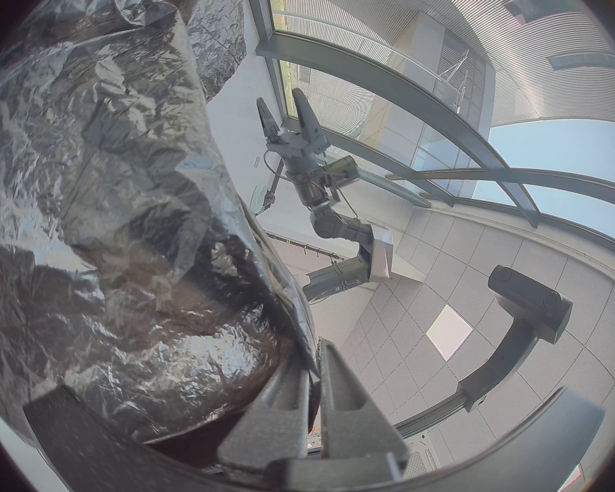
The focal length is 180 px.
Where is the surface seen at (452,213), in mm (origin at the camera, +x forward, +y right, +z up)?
(2727, 2638, 604)

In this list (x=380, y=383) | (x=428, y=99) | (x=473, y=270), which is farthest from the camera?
(x=380, y=383)

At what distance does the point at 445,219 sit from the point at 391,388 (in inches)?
133.54

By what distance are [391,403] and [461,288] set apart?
245.7 centimetres

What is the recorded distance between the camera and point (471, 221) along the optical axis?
7.540ft

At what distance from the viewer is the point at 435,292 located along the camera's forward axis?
267.8 cm

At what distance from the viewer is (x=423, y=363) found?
7.621 ft

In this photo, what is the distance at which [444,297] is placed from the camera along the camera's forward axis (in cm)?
245.9

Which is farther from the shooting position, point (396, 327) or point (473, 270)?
point (396, 327)

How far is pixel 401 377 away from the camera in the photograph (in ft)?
8.59

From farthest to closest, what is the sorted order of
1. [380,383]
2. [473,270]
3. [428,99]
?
[380,383] > [473,270] > [428,99]

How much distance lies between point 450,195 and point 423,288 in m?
1.79

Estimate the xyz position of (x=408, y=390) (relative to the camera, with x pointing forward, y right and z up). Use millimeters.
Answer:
(2339, 1744, -2499)

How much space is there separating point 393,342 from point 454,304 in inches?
61.22

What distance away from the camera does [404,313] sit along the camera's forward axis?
3252 millimetres

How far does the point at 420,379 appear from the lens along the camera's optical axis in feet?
7.31

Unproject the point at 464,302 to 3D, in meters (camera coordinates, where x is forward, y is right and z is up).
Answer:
(2.060, 2.299, -0.827)

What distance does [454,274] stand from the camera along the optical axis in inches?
94.53

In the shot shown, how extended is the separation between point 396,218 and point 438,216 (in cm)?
98.0

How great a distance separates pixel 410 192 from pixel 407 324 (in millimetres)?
2670

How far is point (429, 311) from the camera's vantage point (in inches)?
104.50
